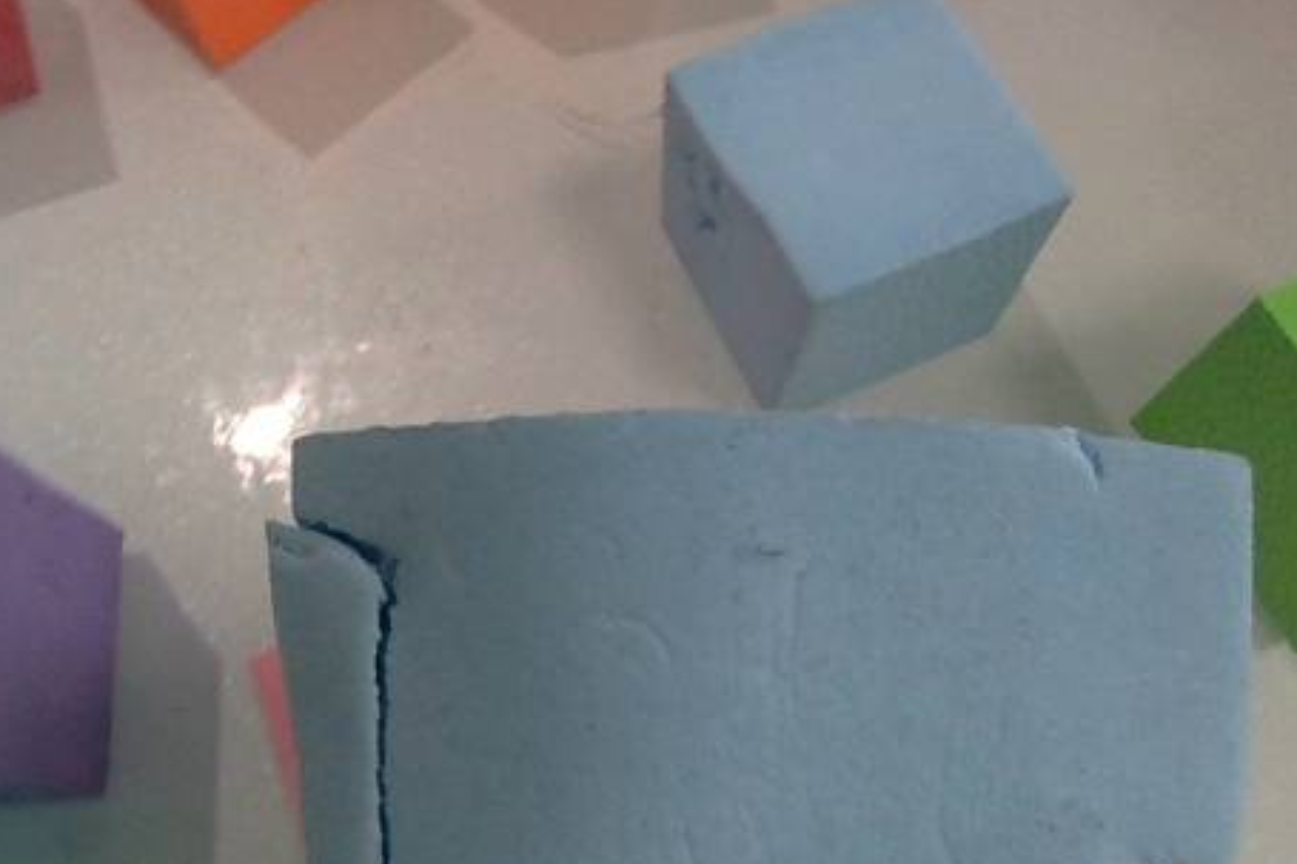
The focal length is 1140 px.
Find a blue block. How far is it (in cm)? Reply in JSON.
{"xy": [859, 189], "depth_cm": 21.4}
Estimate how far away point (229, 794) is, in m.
0.243
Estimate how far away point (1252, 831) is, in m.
0.233
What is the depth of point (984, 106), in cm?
22.0
